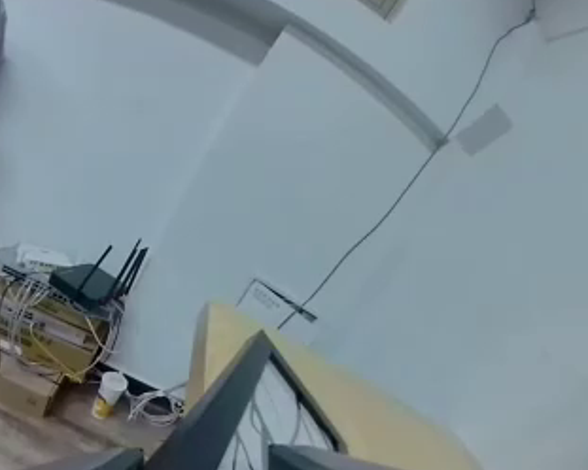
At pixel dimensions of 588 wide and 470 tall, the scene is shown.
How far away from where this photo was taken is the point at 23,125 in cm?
73.5

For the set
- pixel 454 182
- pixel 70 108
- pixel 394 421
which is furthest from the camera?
pixel 454 182

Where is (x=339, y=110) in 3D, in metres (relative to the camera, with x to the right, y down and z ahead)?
(0.154, -0.399, 0.947)

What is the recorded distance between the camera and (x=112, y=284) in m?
0.75

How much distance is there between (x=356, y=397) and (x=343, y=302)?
69.3 cm

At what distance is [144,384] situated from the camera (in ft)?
2.88

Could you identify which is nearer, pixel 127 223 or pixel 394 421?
pixel 394 421

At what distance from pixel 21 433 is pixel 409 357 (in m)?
1.13

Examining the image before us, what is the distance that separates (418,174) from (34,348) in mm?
1383

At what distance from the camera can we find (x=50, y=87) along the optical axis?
0.76 metres

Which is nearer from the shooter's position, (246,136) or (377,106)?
(246,136)

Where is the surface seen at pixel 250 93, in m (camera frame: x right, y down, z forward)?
(-0.114, -0.440, 0.870)

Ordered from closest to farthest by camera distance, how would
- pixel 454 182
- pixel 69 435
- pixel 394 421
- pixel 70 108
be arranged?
1. pixel 394 421
2. pixel 69 435
3. pixel 70 108
4. pixel 454 182

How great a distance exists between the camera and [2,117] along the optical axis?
705mm

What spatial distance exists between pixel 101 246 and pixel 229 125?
23.54 inches

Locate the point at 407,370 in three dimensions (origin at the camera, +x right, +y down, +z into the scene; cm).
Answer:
(32.5, 34.9, 73.0)

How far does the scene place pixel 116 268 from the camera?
2.860 feet

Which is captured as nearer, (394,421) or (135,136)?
(394,421)

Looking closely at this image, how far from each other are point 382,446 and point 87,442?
2.821 ft

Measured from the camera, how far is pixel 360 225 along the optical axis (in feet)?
3.33

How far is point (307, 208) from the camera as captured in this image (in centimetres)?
96.1

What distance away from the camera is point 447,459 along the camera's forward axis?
35.2 cm

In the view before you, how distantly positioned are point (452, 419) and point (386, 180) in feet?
2.43
